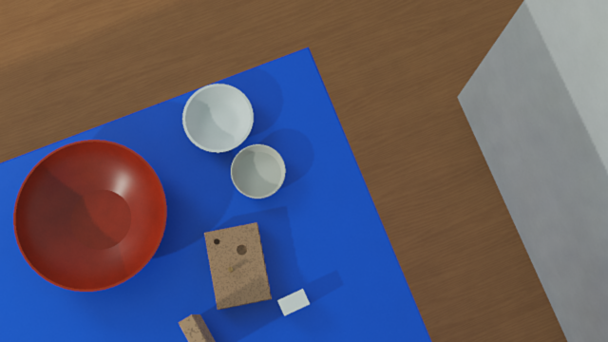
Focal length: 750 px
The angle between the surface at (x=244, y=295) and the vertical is 90 degrees.
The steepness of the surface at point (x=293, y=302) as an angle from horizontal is 0 degrees.
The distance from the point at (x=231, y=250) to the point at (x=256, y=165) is 10 centimetres.
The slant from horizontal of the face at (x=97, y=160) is 41 degrees.
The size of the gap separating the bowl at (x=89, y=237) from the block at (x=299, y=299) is 14 centimetres.
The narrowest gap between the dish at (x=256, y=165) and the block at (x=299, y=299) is 11 centimetres.
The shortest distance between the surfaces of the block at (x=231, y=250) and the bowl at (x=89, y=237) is 4 centimetres.
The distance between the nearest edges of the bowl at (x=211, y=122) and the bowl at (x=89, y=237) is 6 centimetres.
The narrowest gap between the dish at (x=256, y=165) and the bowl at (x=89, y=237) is 8 centimetres.
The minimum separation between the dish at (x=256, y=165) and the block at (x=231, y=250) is 3 centimetres.
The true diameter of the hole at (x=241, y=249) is 1 centimetre.
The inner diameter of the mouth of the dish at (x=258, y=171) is 6 centimetres.
